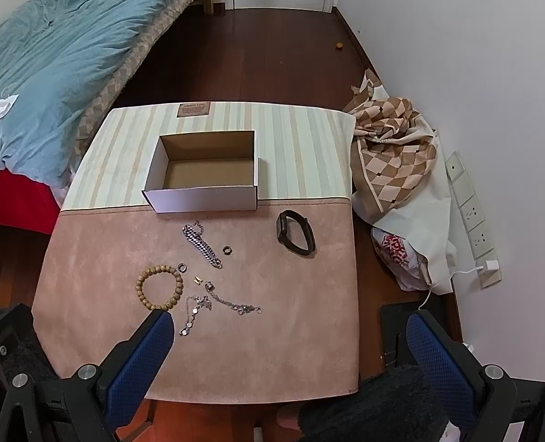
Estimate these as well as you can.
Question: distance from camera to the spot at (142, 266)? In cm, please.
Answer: That's 41.3 cm.

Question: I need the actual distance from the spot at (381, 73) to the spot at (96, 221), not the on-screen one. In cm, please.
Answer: Best guess: 147.1 cm.

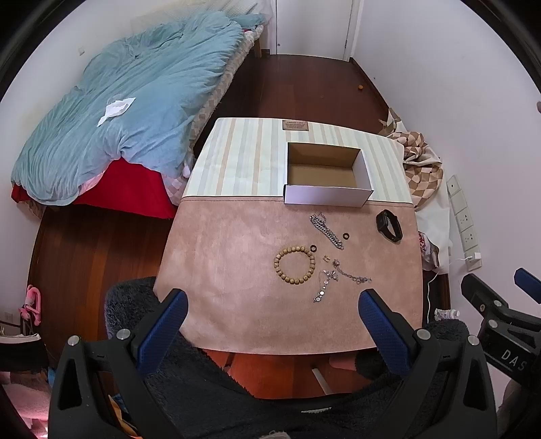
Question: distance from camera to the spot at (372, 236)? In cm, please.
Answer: That's 41.1 cm.

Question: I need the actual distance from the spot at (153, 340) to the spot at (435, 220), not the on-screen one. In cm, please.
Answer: Best guess: 100.9 cm.

